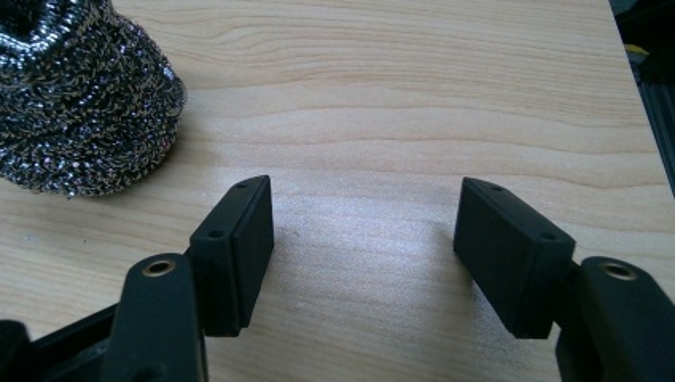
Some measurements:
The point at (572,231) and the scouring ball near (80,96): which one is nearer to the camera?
The scouring ball near (80,96).
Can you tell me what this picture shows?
Two black gripper fingers are held open over a light wood-grain table, with a shiny metal scouring ball at the upper left.
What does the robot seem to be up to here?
Possibly getting ready to grasp something
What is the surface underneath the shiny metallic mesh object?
The shiny mesh object is resting on a light wood-grain tabletop.
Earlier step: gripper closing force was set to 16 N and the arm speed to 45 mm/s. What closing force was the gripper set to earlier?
16 N
